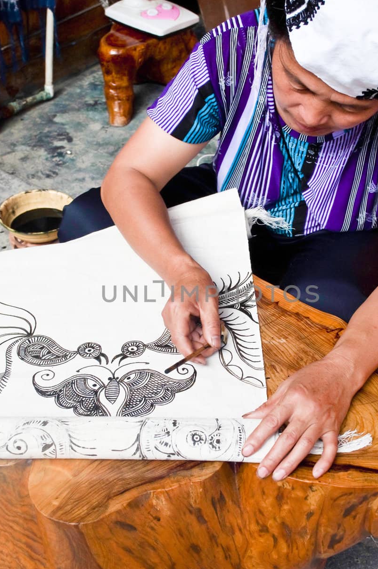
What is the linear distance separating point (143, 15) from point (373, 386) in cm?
228

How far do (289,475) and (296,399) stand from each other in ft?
0.38

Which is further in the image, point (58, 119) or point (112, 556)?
point (58, 119)

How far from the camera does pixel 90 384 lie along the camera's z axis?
3.71 ft

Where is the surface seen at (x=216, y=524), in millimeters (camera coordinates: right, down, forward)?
(43, 384, 1056)

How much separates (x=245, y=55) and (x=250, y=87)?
0.07m

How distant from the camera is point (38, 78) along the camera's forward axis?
10.9 ft

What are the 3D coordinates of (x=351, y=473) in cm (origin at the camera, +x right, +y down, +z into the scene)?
(25, 29, 101)

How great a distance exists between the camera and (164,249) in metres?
1.29

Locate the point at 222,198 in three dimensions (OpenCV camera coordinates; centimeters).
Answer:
(7, -19, 144)

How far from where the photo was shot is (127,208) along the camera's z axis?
1.37 m

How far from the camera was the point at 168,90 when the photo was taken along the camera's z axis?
4.84ft

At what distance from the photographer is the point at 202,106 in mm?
1448

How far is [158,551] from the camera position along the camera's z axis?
40.7 inches

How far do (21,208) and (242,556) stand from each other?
146 centimetres

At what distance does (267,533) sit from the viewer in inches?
42.0

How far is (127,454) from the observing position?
101 cm

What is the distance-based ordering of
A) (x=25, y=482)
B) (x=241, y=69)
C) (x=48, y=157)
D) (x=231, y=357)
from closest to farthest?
(x=25, y=482)
(x=231, y=357)
(x=241, y=69)
(x=48, y=157)

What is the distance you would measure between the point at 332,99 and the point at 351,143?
266mm

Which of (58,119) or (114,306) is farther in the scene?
(58,119)

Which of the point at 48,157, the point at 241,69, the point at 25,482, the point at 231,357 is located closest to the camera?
the point at 25,482

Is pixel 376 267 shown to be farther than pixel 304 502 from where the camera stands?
Yes

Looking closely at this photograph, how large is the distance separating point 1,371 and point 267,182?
2.38 feet
